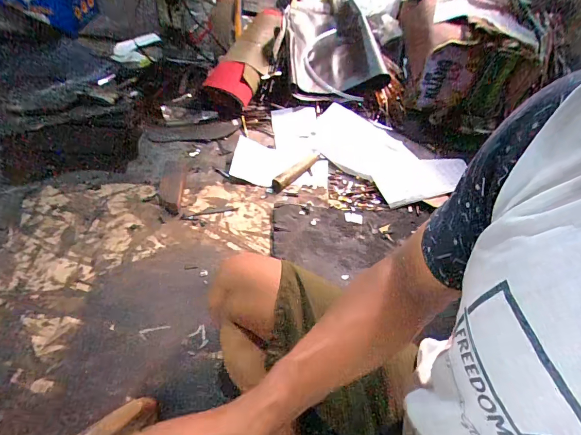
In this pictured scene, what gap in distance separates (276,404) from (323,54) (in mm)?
1043

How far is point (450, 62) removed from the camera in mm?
945

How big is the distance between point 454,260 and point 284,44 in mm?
963

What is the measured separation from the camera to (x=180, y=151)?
91.1 centimetres

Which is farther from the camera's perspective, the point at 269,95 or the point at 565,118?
the point at 269,95

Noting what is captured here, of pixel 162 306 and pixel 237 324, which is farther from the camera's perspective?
pixel 162 306

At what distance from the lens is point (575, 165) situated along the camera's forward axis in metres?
0.197

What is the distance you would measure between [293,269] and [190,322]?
23.5 cm

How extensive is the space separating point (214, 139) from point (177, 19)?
42.1 cm

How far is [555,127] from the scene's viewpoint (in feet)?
0.679

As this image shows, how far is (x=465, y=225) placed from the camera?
0.923 feet

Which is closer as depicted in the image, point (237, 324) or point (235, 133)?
point (237, 324)

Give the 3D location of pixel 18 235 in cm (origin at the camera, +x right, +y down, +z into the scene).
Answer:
(-54.6, 3.7, 71.1)

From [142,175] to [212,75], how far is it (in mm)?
339

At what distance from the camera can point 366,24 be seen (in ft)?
3.714

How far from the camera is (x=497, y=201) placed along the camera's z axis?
23.7 cm

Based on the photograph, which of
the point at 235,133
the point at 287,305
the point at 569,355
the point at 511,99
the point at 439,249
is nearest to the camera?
the point at 569,355

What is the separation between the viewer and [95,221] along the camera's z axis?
0.745 metres

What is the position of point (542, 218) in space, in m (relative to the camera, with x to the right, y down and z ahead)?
(0.145, 0.001, 0.204)

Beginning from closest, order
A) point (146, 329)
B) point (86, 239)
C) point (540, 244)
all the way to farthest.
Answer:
point (540, 244) < point (146, 329) < point (86, 239)

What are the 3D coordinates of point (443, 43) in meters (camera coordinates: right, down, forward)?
(0.395, -0.449, 0.915)

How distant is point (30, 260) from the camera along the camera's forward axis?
26.73 inches

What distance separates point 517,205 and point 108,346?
0.618m
